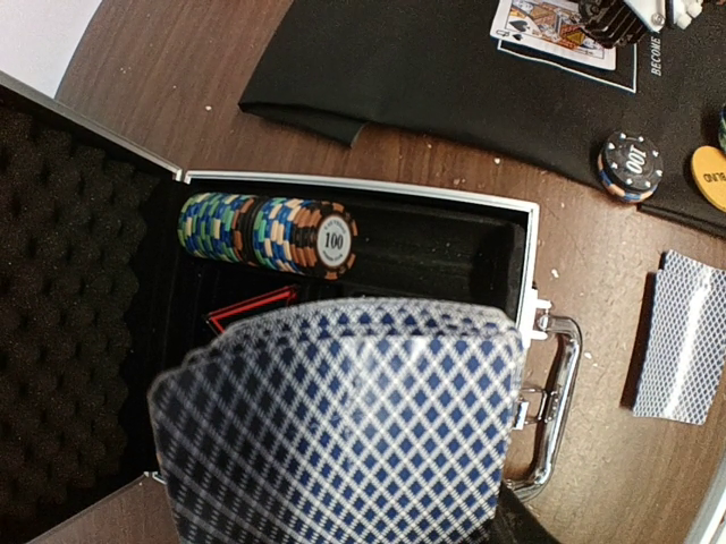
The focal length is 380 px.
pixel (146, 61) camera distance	28 cm
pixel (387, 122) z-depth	21 cm
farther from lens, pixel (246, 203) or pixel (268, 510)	pixel (246, 203)
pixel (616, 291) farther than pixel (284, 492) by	13 cm
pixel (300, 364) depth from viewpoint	5 cm
